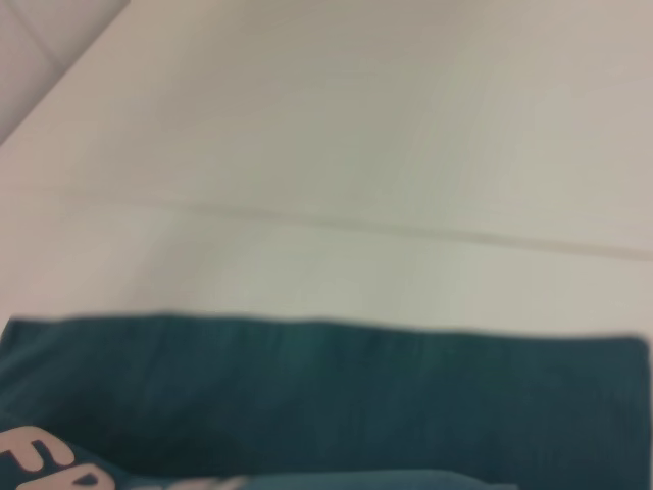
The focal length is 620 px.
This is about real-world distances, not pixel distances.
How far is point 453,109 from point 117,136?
0.424m

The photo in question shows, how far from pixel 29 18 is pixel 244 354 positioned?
0.694m

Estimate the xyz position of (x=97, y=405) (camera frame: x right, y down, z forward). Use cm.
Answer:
(-17.8, 12.1, 47.1)

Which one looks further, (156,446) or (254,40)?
(254,40)

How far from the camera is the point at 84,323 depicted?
0.534 metres

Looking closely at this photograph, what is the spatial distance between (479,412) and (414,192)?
197 mm

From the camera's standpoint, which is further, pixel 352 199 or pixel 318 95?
pixel 318 95

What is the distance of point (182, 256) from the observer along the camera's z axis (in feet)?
1.826

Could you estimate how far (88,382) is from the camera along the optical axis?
48.9 centimetres

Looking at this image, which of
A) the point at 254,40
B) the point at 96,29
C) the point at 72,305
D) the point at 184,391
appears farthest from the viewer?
the point at 96,29

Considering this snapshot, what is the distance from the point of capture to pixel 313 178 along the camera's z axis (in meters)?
0.560

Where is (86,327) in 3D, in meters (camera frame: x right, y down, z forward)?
(-0.210, 0.069, 0.529)

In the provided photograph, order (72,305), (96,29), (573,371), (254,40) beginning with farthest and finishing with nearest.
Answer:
(96,29) → (254,40) → (72,305) → (573,371)

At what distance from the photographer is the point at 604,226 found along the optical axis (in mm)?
411

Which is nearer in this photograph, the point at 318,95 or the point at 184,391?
the point at 184,391

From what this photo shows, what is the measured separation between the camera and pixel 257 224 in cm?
54.6

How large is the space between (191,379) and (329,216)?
6.71 inches

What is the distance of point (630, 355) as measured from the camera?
35.0cm

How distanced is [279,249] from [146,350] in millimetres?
132

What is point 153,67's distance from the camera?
0.843 meters

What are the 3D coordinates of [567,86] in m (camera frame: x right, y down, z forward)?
(0.192, -0.131, 0.511)

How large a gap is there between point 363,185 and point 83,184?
0.365 meters

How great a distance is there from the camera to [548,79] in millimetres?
525
